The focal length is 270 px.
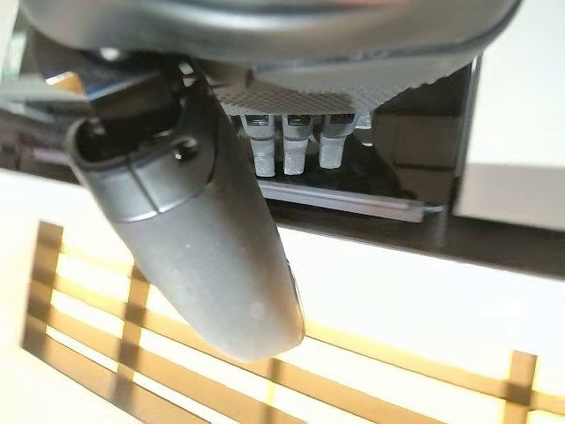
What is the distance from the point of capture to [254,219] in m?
0.07

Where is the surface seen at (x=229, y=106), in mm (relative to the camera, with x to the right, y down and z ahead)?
(-15, -33, 77)

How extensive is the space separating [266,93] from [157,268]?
0.05 metres

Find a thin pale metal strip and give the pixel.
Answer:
[353, 199]

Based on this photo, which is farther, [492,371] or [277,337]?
[492,371]

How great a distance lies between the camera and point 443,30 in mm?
44

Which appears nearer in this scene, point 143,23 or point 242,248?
point 143,23

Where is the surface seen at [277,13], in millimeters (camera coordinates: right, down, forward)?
(-1, -32, 41)

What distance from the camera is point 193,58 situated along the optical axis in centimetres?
5.1

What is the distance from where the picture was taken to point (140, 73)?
49 mm

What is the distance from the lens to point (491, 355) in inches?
5.82

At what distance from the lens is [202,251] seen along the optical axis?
0.06 metres

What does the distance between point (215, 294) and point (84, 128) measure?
0.153 feet

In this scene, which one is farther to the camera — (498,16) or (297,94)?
(297,94)

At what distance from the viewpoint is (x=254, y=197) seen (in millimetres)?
71

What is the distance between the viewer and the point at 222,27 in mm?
42
